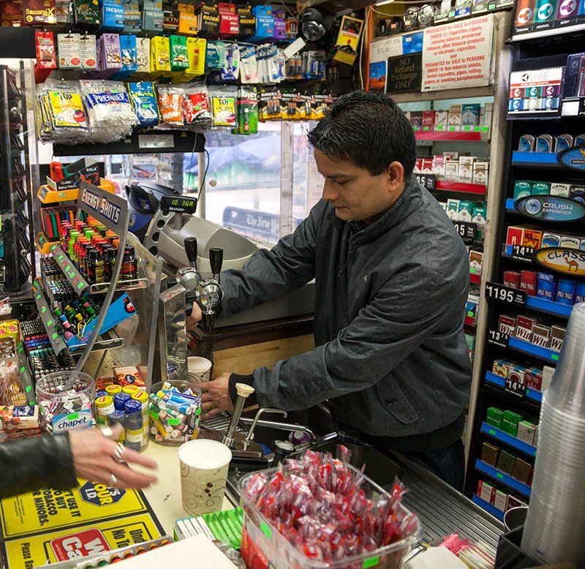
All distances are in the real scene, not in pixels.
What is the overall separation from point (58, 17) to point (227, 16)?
983mm

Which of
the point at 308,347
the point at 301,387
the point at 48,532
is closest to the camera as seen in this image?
the point at 48,532

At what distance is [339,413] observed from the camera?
2096 millimetres

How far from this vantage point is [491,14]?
324 centimetres

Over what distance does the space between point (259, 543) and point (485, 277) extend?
8.96ft

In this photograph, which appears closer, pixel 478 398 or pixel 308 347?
pixel 308 347

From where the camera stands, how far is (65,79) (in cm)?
332

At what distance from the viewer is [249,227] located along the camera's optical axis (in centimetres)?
510

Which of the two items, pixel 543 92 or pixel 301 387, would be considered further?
pixel 543 92

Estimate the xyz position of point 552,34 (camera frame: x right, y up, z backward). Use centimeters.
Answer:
(127, 122, -291)

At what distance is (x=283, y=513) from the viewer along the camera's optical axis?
3.28 feet

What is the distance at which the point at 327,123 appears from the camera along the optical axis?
183 cm

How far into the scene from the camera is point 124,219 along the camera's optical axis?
1.83m

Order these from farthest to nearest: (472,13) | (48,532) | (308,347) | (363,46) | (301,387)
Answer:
(363,46)
(472,13)
(308,347)
(301,387)
(48,532)

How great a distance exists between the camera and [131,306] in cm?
195

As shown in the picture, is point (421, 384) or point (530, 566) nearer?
point (530, 566)

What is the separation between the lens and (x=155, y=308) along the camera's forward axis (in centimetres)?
187

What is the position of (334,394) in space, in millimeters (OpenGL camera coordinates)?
(129, -338, -1827)

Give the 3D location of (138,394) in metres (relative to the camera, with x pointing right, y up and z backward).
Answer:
(-0.45, -0.32, -1.72)

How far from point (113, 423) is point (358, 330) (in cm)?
76

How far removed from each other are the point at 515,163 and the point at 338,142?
6.07ft

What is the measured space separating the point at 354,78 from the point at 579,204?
2.01m

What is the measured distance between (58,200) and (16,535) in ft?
4.99
